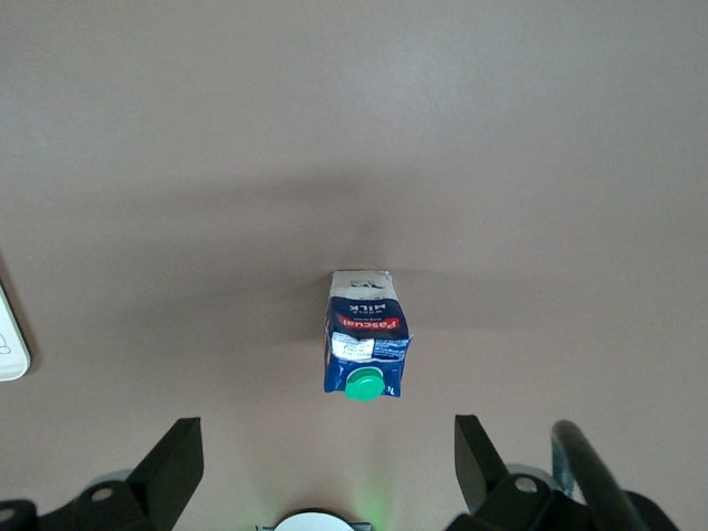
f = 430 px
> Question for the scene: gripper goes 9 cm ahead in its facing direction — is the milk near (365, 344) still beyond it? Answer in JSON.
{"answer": true}
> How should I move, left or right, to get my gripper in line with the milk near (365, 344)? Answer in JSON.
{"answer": "right"}
